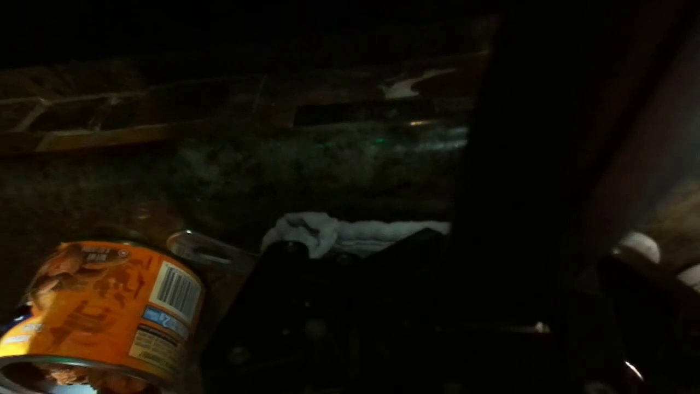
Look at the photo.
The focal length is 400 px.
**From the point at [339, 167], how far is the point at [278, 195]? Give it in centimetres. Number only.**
3.1

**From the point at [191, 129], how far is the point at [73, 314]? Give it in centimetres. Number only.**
16.1

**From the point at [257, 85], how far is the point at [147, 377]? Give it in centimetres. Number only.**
22.1

